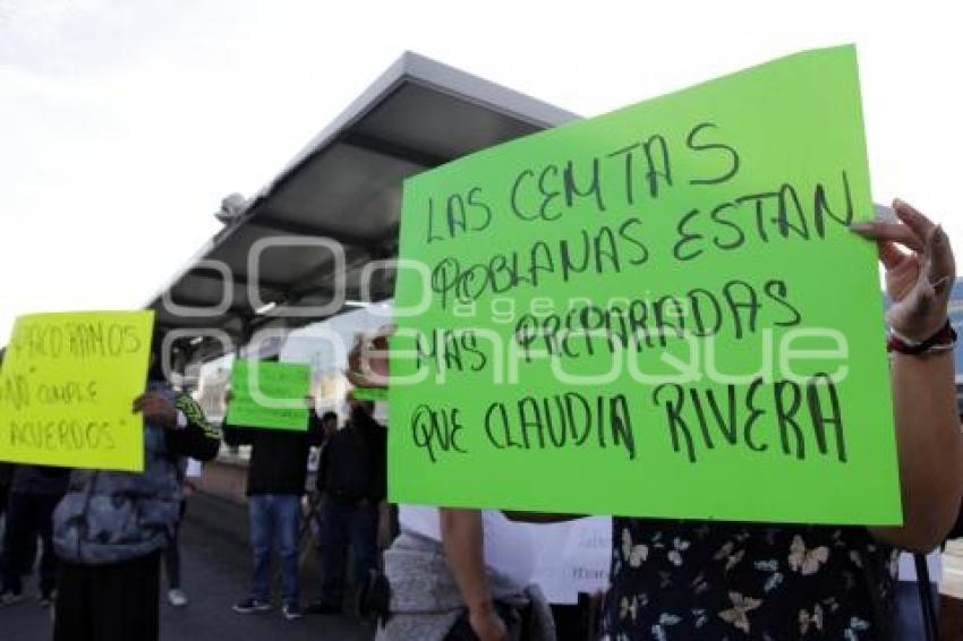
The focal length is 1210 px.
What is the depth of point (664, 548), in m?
1.42
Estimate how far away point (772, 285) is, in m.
1.36
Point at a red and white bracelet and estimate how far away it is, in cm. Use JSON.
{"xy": [926, 345], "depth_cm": 130.4}
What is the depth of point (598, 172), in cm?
151.7
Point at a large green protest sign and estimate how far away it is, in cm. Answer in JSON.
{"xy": [653, 314], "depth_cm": 143.9}
